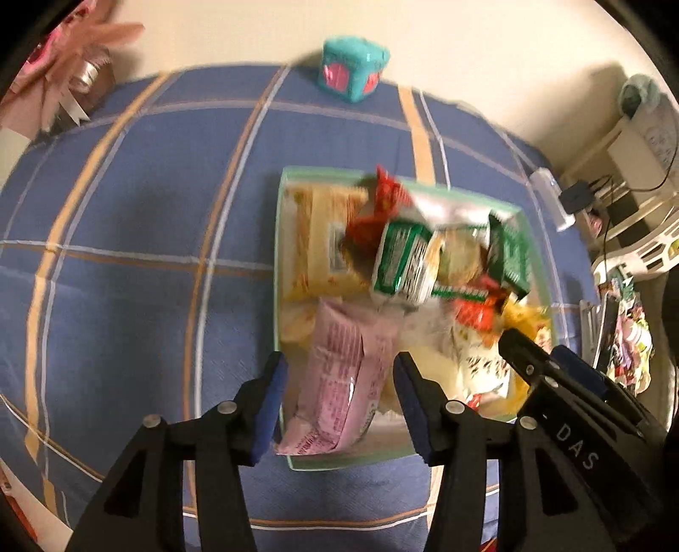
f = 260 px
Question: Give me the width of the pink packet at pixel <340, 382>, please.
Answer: Approx. 4.5 cm.

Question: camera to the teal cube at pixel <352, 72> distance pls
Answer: Approx. 25.6 cm.

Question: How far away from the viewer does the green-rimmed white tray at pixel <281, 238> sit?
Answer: Approx. 19.3 cm.

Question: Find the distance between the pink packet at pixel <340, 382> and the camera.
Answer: Approx. 13.2 cm.

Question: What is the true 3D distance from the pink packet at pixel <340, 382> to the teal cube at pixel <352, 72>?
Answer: Approx. 36.0 cm.

